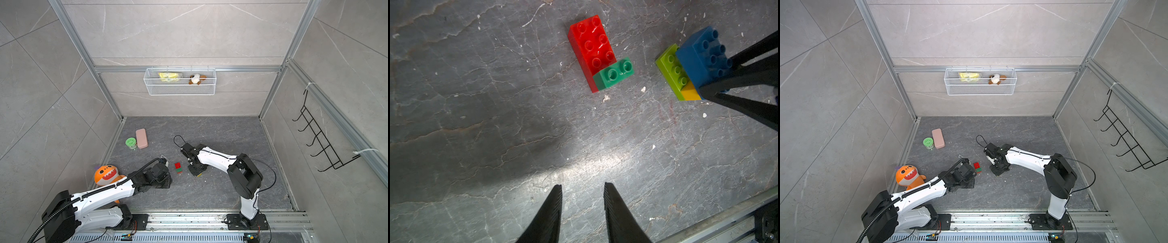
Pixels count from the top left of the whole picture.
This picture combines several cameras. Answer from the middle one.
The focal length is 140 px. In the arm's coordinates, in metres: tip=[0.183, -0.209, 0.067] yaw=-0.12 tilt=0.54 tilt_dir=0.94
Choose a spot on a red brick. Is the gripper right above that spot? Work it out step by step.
Red brick: pixel (589, 46)
Spot straight below the gripper: (568, 165)
Error right in the picture ≈ 0.017 m
Error up in the picture ≈ 0.113 m
Picture right, in the arm's axes = (cos(yaw), sin(yaw)) = (cos(-0.12), sin(-0.12)) = (0.993, -0.120)
Picture up, in the arm's axes = (-sin(yaw), cos(yaw)) = (0.120, 0.993)
Move = error right × picture right + error up × picture up = 0.017 × (0.993, -0.120) + 0.113 × (0.120, 0.993) = (0.030, 0.110) m
New position = tip + move = (0.183, -0.209) + (0.030, 0.110) = (0.213, -0.099) m
Length of the move = √(0.030² + 0.110²) = 0.114 m
Lined up (within 0.02 m)? 0.114 ≥ 0.02, so no
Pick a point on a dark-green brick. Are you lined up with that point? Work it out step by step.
Dark-green brick: pixel (615, 74)
Spot straight below the gripper: (568, 165)
Error right in the picture ≈ 0.032 m
Error up in the picture ≈ 0.084 m
Picture right, in the arm's axes = (cos(yaw), sin(yaw)) = (cos(-0.12), sin(-0.12)) = (0.993, -0.120)
Picture up, in the arm's axes = (-sin(yaw), cos(yaw)) = (0.120, 0.993)
Move = error right × picture right + error up × picture up = 0.032 × (0.993, -0.120) + 0.084 × (0.120, 0.993) = (0.042, 0.080) m
New position = tip + move = (0.183, -0.209) + (0.042, 0.080) = (0.225, -0.129) m
Length of the move = √(0.042² + 0.080²) = 0.090 m
Lined up (within 0.02 m)? 0.090 ≥ 0.02, so no
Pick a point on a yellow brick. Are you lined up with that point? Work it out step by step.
Yellow brick: pixel (691, 92)
Spot straight below the gripper: (568, 165)
Error right in the picture ≈ 0.146 m
Error up in the picture ≈ 0.077 m
Picture right, in the arm's axes = (cos(yaw), sin(yaw)) = (cos(-0.12), sin(-0.12)) = (0.993, -0.120)
Picture up, in the arm's axes = (-sin(yaw), cos(yaw)) = (0.120, 0.993)
Move = error right × picture right + error up × picture up = 0.146 × (0.993, -0.120) + 0.077 × (0.120, 0.993) = (0.154, 0.059) m
New position = tip + move = (0.183, -0.209) + (0.154, 0.059) = (0.337, -0.150) m
Length of the move = √(0.154² + 0.059²) = 0.165 m
Lined up (within 0.02 m)? 0.165 ≥ 0.02, so no
